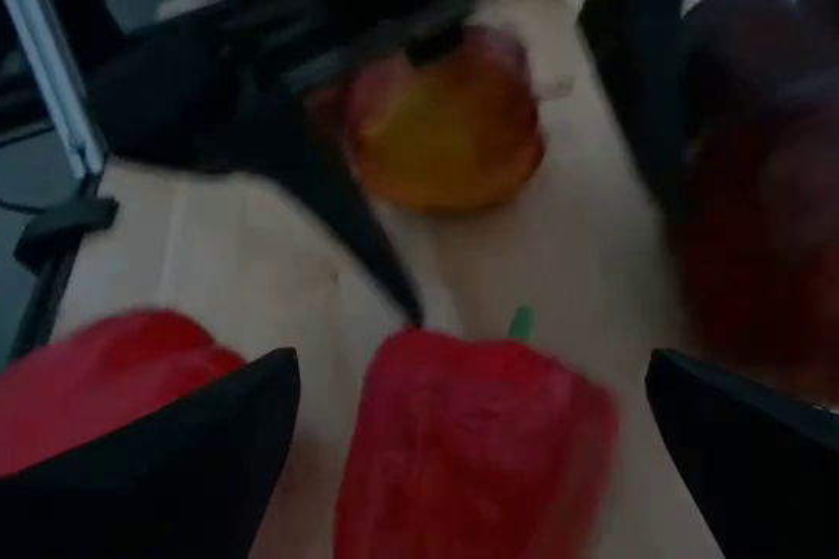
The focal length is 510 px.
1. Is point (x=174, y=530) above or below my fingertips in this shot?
Below.
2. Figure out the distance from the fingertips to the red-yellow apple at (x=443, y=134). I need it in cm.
11.1 cm.
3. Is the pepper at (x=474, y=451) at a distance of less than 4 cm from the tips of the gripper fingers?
Yes.
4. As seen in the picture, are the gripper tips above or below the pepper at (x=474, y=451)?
Above.
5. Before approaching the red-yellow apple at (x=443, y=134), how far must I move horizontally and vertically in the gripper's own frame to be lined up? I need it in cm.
0.6 cm left / 4.1 cm up.
